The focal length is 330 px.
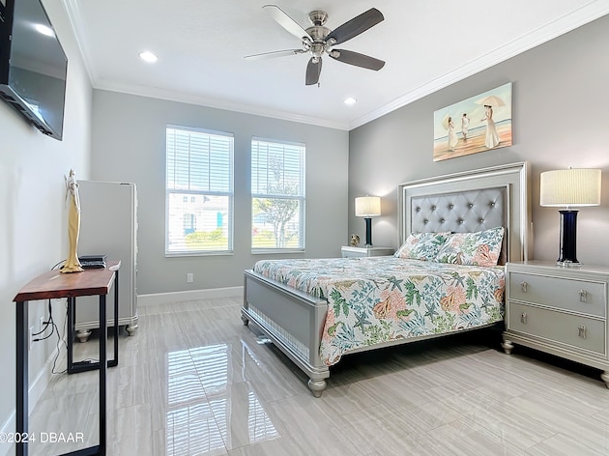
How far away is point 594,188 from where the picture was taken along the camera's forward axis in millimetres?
2374

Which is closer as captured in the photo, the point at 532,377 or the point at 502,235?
the point at 532,377

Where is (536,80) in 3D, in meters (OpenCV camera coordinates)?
(2.11, -1.34, 2.97)

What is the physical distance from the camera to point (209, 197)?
15.3ft

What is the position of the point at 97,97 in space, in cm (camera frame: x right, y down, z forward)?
(-254, -161, 403)

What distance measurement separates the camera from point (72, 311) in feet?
8.13

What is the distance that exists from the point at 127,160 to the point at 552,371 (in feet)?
15.9

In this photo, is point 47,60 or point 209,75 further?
point 209,75

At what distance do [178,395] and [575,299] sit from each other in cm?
272

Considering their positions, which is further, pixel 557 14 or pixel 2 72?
pixel 557 14

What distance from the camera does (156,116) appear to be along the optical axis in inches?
170

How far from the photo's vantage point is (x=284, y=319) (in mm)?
2485

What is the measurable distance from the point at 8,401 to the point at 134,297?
1.60 metres

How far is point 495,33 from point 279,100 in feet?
8.72

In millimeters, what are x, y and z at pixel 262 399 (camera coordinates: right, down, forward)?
(-253, 1030, 1976)

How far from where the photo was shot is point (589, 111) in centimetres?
263

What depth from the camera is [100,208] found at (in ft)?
9.74

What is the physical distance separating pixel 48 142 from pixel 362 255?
3593 millimetres

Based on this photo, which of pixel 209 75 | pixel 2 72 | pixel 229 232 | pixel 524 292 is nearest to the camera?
pixel 2 72

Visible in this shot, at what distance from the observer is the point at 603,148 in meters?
2.55

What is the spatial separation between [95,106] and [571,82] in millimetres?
4974

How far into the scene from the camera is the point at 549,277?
7.97ft

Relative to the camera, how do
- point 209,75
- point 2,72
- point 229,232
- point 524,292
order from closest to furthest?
point 2,72, point 524,292, point 209,75, point 229,232
